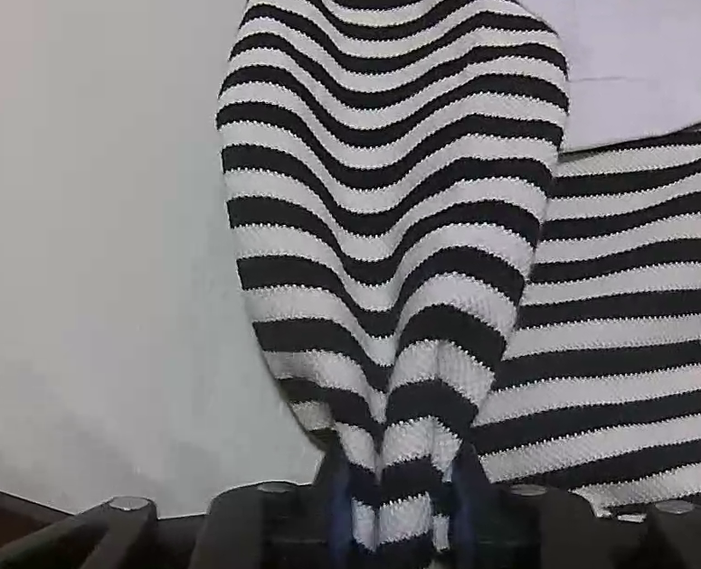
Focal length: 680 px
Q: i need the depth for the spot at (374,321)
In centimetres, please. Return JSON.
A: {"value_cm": 17.0}
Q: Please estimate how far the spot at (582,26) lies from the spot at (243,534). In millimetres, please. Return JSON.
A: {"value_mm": 222}
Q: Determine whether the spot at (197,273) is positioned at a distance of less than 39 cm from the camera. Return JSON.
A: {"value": true}
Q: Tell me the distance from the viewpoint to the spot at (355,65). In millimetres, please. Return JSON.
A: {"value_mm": 211}
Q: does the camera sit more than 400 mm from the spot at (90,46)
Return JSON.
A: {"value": false}
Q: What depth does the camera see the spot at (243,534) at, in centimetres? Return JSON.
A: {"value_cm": 8.5}
